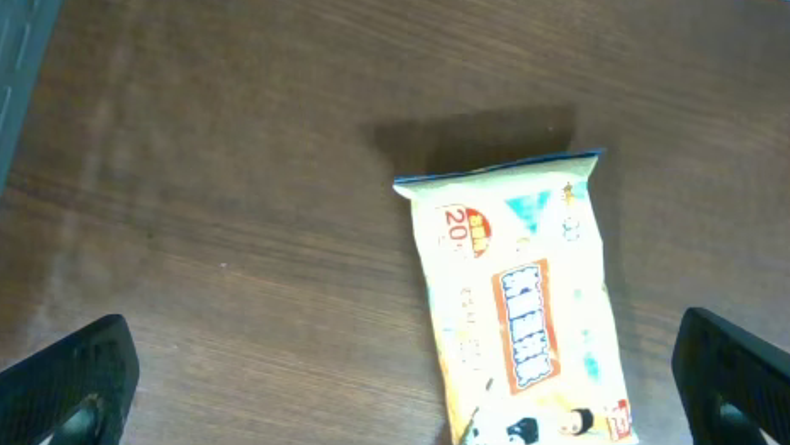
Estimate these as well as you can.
Relative to my fingertips, how far to the side is the packet located at (503, 223)?
Answer: 2.3 inches right
How much more must the gripper move forward for its fingers to be level with the packet located at (503, 223)?
Answer: 8.7 inches
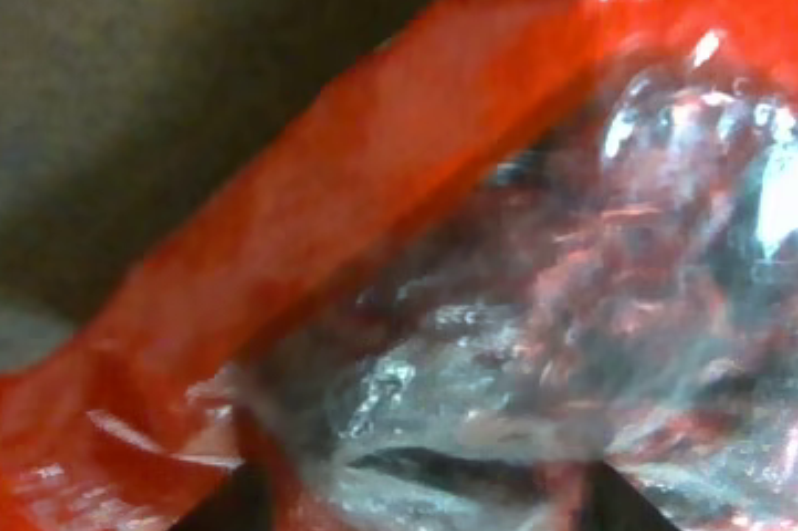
Relative to my fingertips, how far to the side is the snack bag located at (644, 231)?
Answer: 1.1 inches right
How much more must the gripper move forward for its fingers to be level with the snack bag?
Answer: 0.4 inches
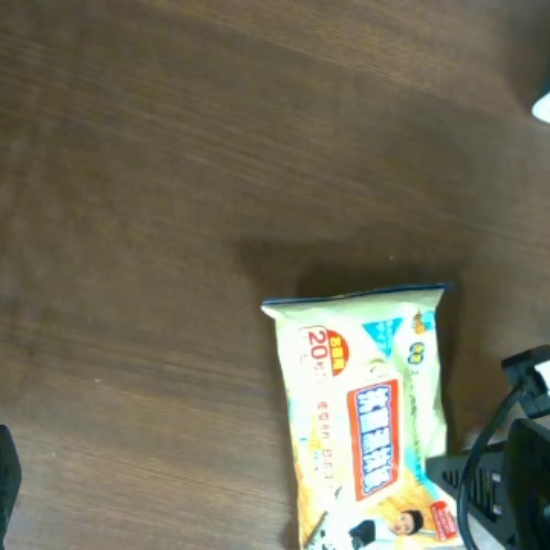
Relative to my fingertips, how far to the side is the packet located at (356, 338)?
Answer: 2.6 inches right
How much more must the gripper move forward for its fingers to be level with the packet?
Answer: 8.8 inches
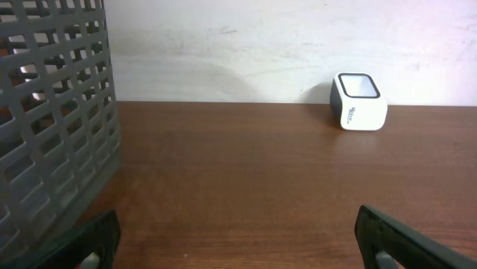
Relative to my fingertips, how far to the side is the dark grid-walled bin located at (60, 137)?
Answer: 7.0 inches left
How much more must the gripper move forward for its fingers to be level with the dark grid-walled bin?
Answer: 5.6 inches
